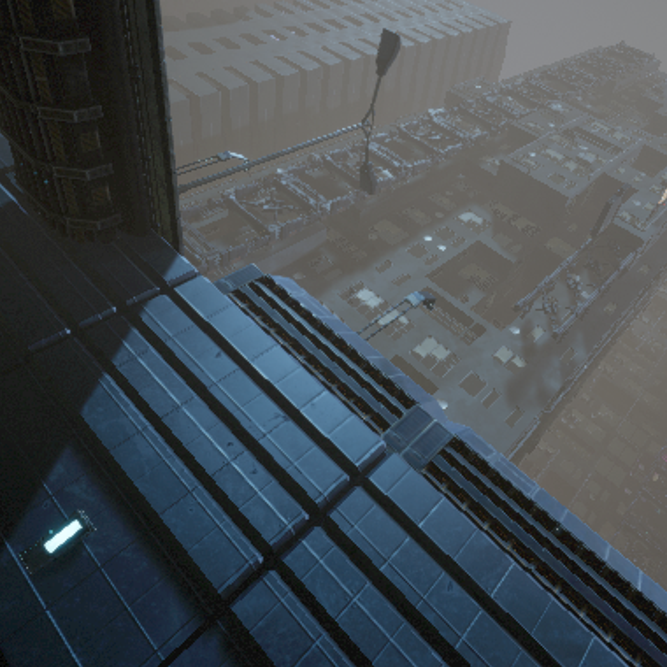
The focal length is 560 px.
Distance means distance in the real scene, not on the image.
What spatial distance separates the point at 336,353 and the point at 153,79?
22.1 ft

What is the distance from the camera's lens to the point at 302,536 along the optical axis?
385 inches

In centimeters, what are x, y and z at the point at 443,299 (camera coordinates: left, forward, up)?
(-686, 3404, 219)

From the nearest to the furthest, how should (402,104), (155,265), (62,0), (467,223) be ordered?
(62,0) < (155,265) < (467,223) < (402,104)

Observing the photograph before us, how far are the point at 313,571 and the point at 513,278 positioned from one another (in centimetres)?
3372

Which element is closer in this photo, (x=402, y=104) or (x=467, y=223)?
(x=467, y=223)

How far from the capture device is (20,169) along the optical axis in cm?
1367

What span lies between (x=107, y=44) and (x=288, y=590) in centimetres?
987

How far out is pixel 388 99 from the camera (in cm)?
6446

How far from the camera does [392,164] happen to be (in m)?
38.6

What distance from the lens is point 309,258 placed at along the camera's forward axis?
3523 centimetres

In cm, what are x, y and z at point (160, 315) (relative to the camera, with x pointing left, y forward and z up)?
(351, 1247, 49)

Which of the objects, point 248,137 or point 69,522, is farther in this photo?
point 248,137

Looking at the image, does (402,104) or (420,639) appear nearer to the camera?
(420,639)

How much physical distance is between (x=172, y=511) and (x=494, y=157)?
40440mm

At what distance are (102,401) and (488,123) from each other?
42360 mm

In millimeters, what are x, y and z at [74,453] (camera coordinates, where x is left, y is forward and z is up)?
(4239, 10638, -1898)

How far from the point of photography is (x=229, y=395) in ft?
37.1

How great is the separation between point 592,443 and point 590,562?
5276 cm

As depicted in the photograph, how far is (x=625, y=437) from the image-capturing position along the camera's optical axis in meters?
57.6

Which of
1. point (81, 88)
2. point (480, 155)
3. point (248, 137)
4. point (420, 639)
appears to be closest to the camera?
point (420, 639)

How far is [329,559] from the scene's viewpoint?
9510 mm

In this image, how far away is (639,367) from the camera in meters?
64.6
